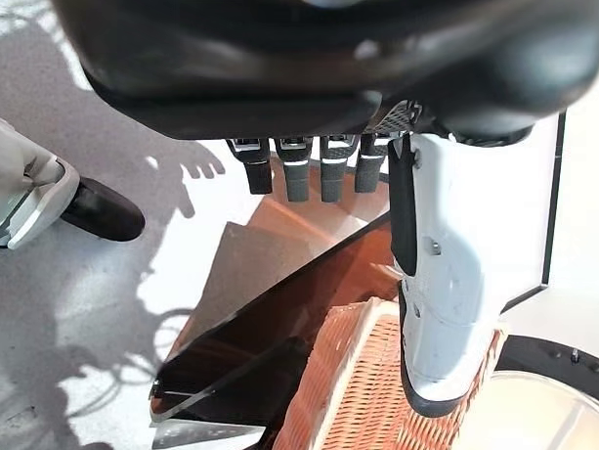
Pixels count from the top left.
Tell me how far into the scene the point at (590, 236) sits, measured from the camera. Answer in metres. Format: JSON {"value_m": 0.99}
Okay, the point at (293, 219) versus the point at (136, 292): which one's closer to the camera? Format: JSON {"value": "point at (136, 292)"}
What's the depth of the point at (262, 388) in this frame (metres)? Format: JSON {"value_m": 0.32}
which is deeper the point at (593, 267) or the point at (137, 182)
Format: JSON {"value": "point at (593, 267)"}
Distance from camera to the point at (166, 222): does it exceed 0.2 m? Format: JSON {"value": true}
